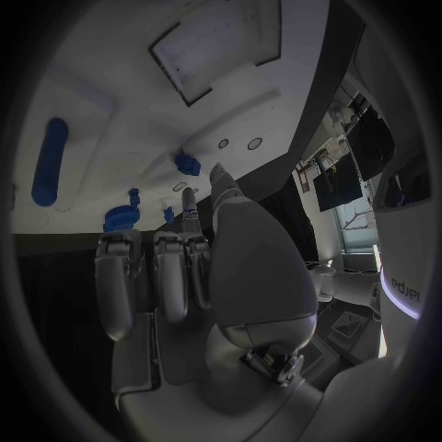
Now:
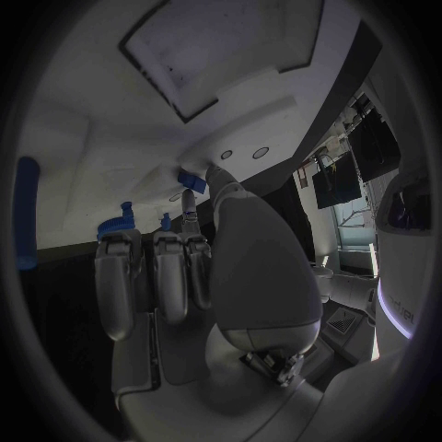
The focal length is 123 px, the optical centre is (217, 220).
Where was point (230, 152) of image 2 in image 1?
[226, 141]
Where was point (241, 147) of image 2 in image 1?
[236, 138]
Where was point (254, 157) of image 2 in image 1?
[249, 147]
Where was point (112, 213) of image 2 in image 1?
[120, 199]
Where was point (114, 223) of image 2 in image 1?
[121, 210]
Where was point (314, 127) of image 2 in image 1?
[305, 120]
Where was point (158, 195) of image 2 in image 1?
[163, 183]
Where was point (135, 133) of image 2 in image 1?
[148, 118]
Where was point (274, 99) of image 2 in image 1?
[261, 92]
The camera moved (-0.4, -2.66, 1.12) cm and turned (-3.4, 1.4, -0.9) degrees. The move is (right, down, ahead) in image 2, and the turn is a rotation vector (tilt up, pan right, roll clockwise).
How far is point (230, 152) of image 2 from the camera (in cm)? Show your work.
In image 1: (226, 141)
Lens distortion: too large to triangulate
Depth ≈ 12.2 cm
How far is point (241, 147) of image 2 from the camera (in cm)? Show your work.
In image 1: (236, 138)
Lens distortion: too large to triangulate
Depth ≈ 12.2 cm
